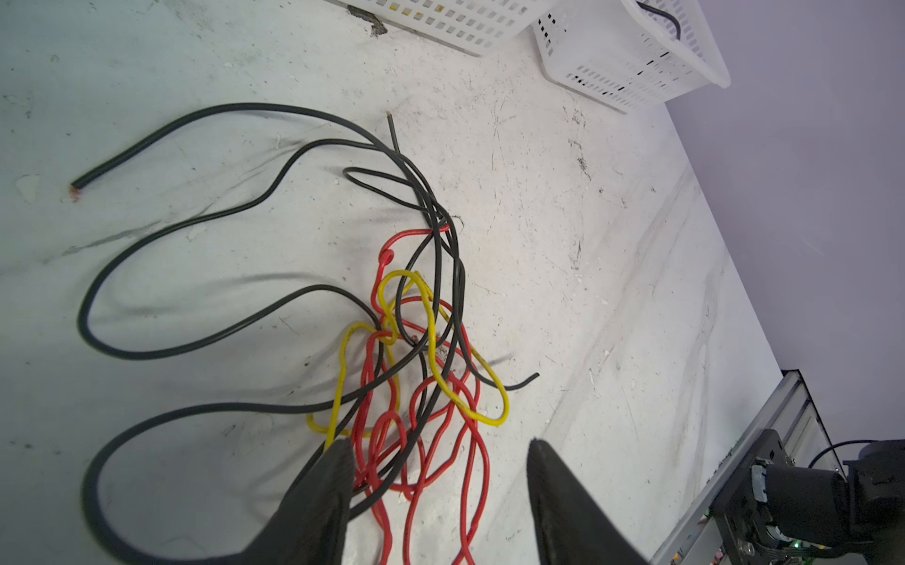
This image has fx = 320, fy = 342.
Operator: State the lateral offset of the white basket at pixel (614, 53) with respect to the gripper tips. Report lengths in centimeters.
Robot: About 17.8 centimeters to the right, I think.
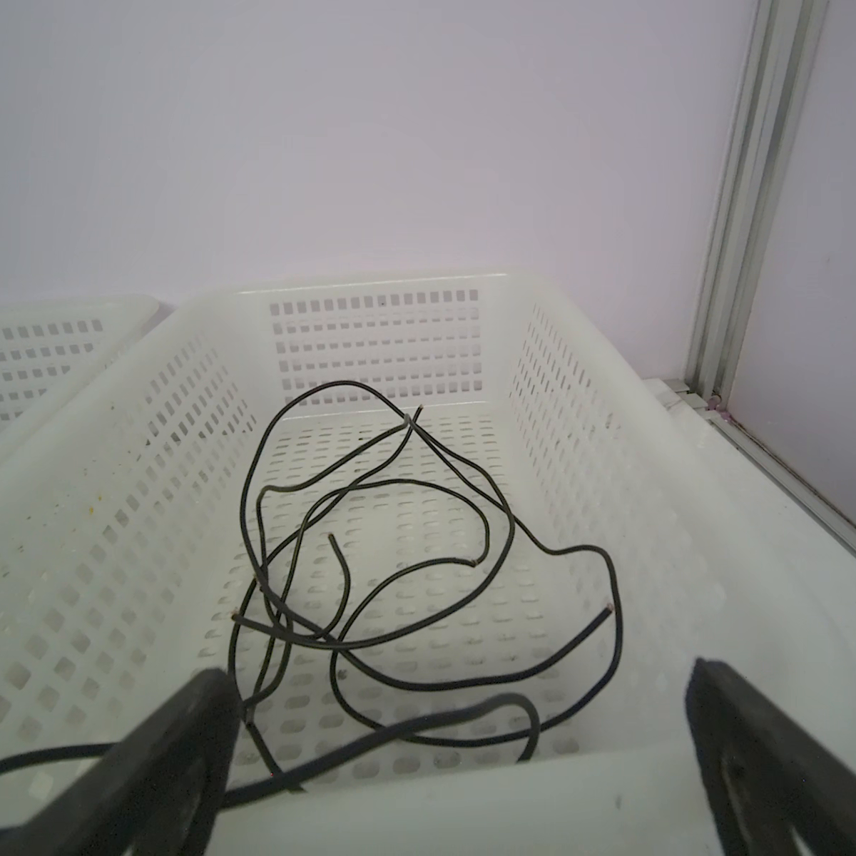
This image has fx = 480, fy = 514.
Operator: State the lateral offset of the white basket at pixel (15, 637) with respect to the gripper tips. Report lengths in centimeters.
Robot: About 14.8 centimeters to the left, I think.
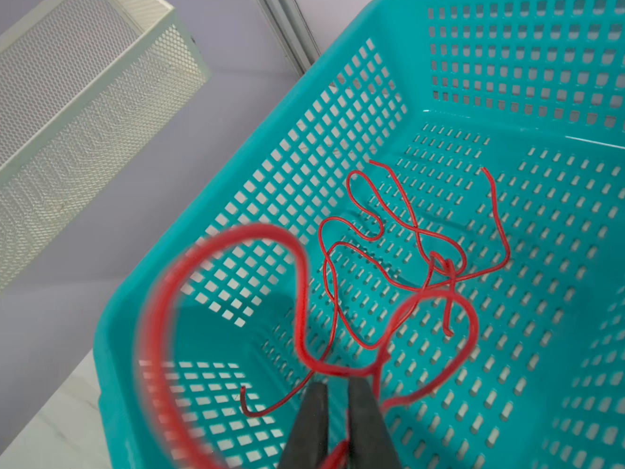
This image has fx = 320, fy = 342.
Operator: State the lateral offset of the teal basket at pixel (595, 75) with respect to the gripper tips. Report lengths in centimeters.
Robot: About 17.4 centimeters to the right, I think.
